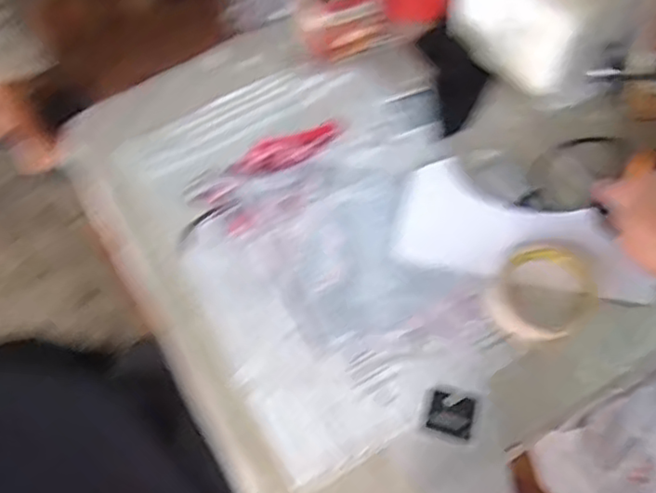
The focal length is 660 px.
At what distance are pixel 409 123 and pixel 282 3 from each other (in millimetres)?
867

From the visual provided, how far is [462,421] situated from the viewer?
0.59 metres

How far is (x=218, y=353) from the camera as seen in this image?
0.64m

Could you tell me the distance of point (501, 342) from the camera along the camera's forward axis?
2.040 ft

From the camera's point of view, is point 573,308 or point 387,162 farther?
point 387,162

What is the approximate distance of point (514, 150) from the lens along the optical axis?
2.450ft

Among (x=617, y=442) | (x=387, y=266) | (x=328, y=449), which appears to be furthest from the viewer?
(x=617, y=442)

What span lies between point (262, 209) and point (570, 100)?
0.38 meters

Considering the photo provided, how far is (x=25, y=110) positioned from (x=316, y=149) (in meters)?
0.98

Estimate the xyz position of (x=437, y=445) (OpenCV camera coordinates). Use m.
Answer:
(0.097, 0.176, 0.584)

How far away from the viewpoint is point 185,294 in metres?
0.67

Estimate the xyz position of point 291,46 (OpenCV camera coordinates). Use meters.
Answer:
(-0.049, -0.267, 0.877)

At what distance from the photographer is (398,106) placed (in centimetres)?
77.8

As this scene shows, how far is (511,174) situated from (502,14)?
179 mm

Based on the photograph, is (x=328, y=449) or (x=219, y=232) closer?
(x=328, y=449)

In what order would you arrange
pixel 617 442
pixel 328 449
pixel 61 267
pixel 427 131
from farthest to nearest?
pixel 61 267 → pixel 617 442 → pixel 427 131 → pixel 328 449

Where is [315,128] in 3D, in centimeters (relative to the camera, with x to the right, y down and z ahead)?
(-1.5, -13.8, 77.2)

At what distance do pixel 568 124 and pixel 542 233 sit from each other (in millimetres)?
185

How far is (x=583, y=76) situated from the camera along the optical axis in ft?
2.47

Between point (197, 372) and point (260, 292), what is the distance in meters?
0.10

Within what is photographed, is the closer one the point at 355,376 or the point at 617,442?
the point at 355,376

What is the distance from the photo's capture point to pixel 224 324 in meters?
0.65

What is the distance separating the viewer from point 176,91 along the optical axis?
79.1 centimetres
